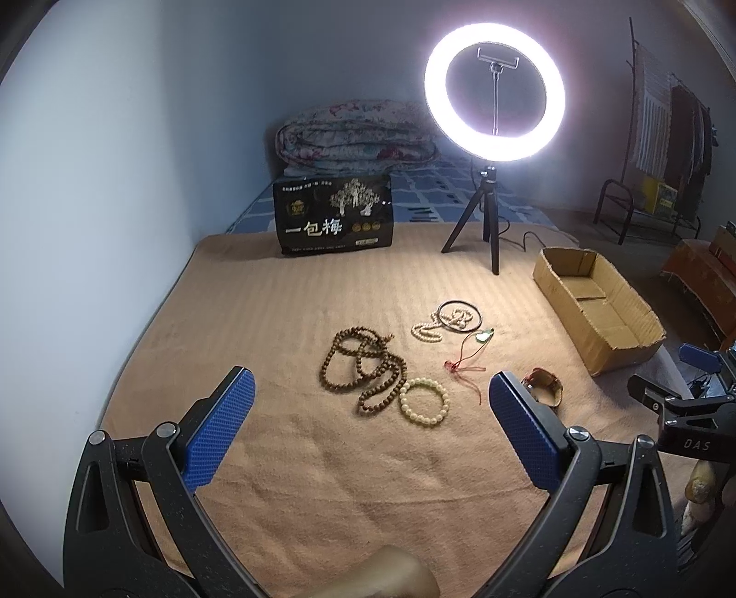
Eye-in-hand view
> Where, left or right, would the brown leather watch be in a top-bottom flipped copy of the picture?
right
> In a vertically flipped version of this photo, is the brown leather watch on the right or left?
right
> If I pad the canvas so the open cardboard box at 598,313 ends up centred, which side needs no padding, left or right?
left
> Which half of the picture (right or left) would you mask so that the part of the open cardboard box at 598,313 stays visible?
left
